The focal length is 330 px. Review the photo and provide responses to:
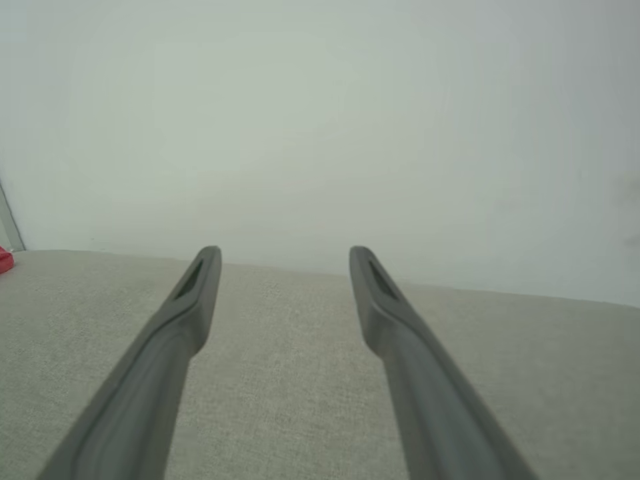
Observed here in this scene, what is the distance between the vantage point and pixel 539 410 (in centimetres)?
27.0

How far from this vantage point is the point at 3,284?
42.3 cm

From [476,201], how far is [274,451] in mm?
516

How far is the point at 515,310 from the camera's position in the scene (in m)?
0.408

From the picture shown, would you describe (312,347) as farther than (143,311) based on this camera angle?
No

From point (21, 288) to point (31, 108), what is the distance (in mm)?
524

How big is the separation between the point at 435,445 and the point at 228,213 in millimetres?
664

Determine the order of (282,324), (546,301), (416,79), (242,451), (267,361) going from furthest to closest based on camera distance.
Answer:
(416,79) > (546,301) > (282,324) > (267,361) > (242,451)

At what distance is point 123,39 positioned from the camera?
581 millimetres

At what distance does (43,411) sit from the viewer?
9.33 inches

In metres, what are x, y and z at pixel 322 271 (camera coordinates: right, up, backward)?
(0.003, -0.066, -0.688)

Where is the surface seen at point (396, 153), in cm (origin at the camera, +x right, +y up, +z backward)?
(13.0, 15.1, -58.0)

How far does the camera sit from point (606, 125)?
51.6 cm

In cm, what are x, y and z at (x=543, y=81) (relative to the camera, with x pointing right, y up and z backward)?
(33.2, 23.6, -50.9)

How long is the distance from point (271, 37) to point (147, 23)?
0.813ft

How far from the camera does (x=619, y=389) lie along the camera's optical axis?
29.5 cm

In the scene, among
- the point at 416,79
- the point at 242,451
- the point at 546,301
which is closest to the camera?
the point at 242,451

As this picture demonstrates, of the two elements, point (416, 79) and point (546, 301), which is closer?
point (546, 301)

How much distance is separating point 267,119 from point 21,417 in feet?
1.765

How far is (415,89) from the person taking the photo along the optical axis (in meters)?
0.539

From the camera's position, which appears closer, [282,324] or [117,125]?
[282,324]

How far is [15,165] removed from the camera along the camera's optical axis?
0.740m

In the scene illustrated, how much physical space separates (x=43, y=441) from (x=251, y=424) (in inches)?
6.26
